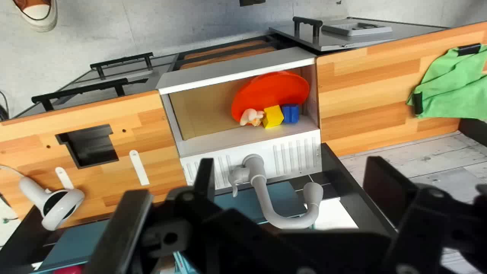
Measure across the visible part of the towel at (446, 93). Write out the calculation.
Physical span ≈ 16.0 cm
Edges: (446, 51), (446, 117)
Span in the image = 117 - 51 = 66 px
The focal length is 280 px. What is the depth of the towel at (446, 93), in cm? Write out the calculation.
Depth = focal length * physical span / span in the image = 280 * 16.0 / 66 = 67.9 cm
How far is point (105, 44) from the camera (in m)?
1.067
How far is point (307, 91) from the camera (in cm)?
65.0
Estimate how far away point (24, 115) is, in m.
0.577
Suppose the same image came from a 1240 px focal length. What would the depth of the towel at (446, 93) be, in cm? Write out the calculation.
Depth = focal length * physical span / span in the image = 1240 * 16.0 / 66 = 300.6 cm
